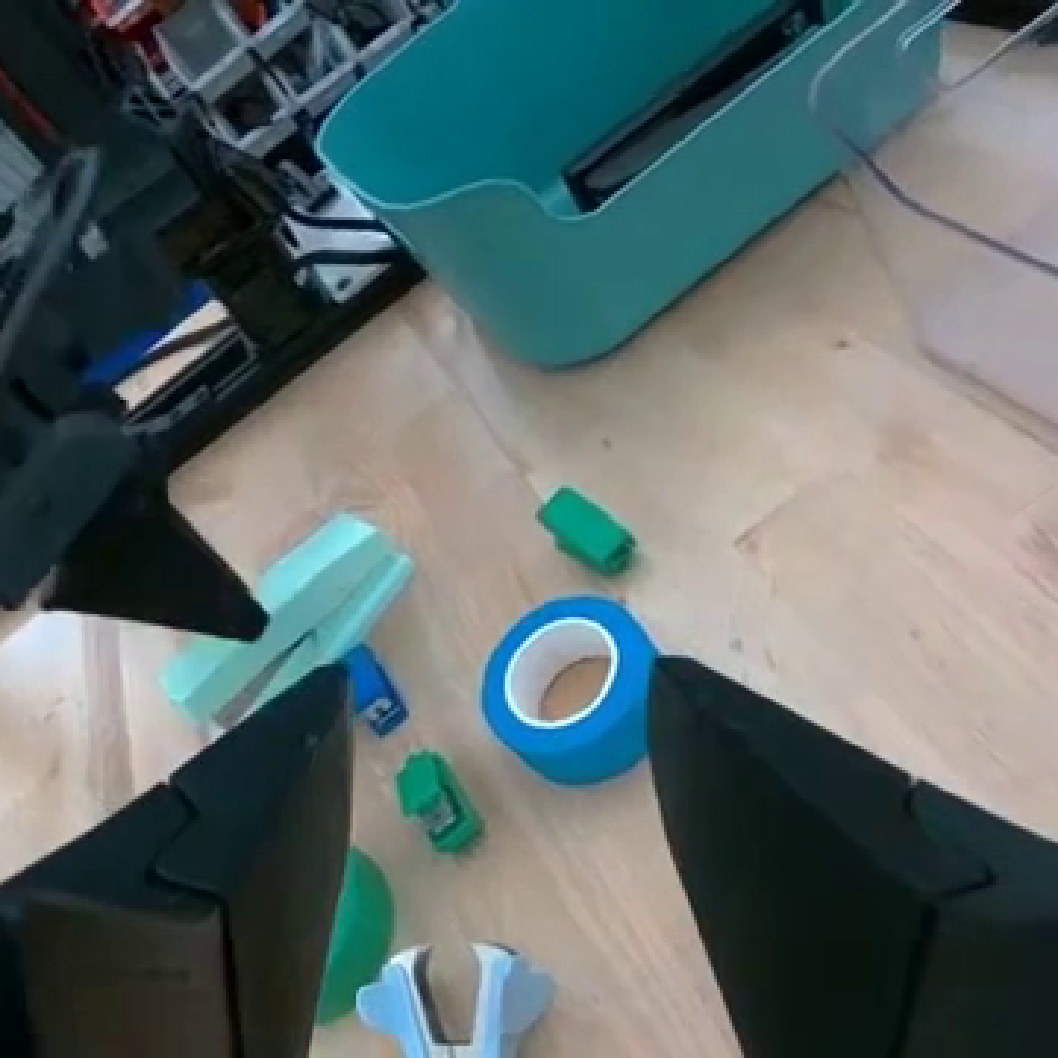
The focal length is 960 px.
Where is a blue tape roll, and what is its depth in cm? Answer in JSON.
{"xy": [583, 747], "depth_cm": 31.0}
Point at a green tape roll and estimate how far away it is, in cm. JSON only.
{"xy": [365, 909], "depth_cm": 32.5}
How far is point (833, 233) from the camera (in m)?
0.42
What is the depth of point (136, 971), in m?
0.04
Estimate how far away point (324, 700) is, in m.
0.09
